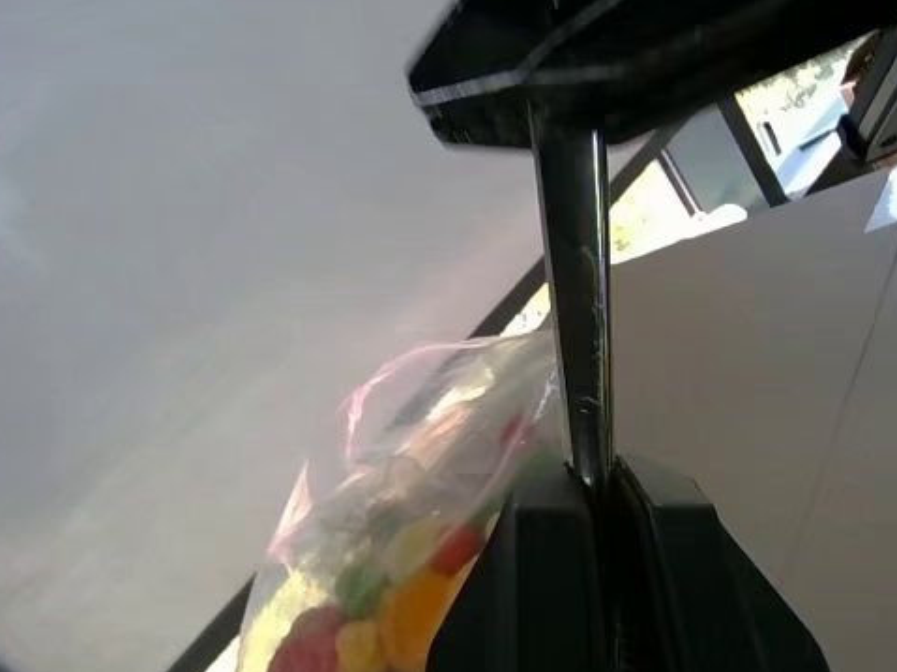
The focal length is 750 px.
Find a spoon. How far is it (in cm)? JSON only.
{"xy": [572, 281], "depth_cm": 8.3}
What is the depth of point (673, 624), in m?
0.06
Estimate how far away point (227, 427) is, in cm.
73.6
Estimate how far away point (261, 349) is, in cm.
76.1
